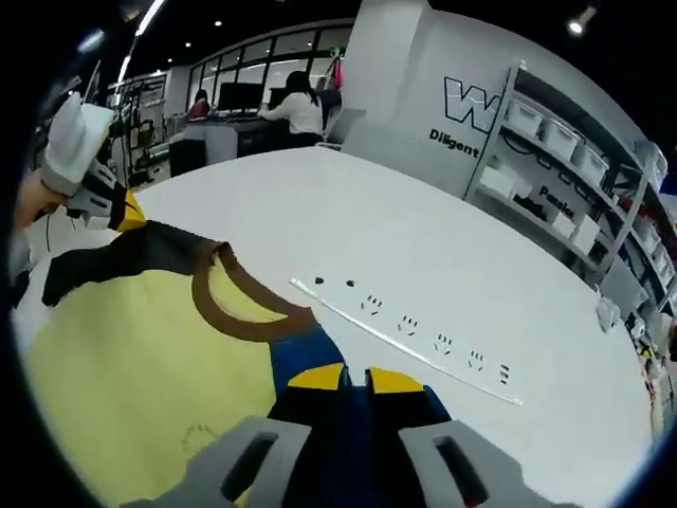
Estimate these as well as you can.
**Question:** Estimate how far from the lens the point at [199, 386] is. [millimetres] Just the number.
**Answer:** 116

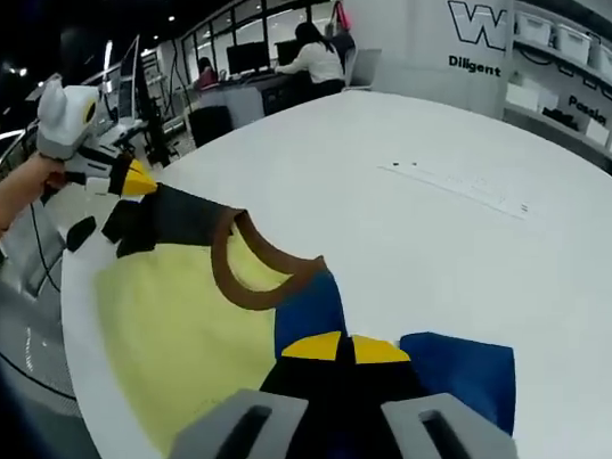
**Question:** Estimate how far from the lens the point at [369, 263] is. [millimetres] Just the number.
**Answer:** 232

